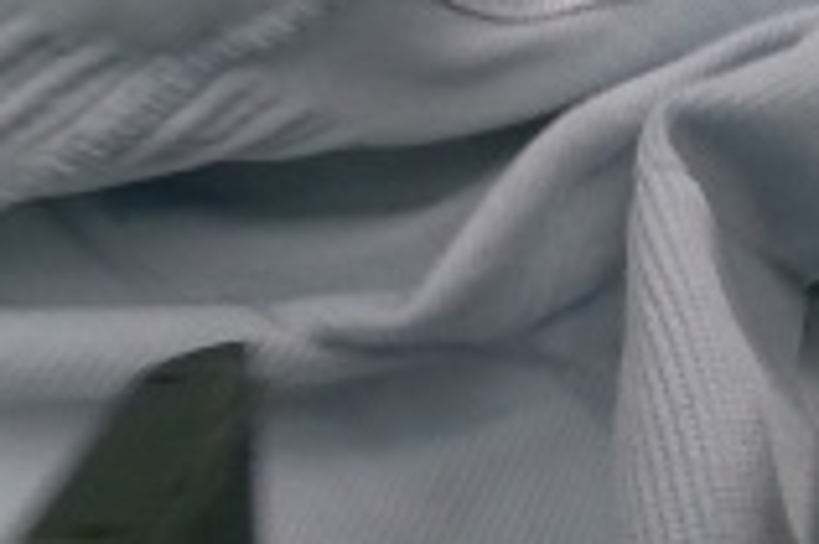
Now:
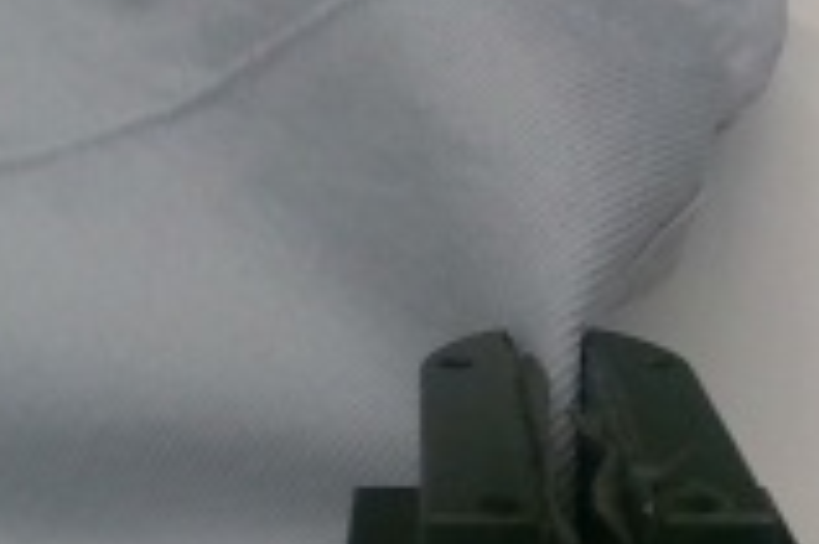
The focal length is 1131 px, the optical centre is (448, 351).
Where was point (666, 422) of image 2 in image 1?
on the gripper
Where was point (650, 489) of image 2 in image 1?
on the gripper
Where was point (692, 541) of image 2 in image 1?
on the gripper
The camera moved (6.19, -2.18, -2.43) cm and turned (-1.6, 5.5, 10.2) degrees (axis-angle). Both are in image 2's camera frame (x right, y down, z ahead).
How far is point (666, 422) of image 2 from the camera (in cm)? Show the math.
Same point in image 1: it moves with the camera, so can't triangulate
Depth ≈ 10.5 cm
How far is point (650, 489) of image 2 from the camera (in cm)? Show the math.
Same point in image 1: it moves with the camera, so can't triangulate
Depth ≈ 8.8 cm
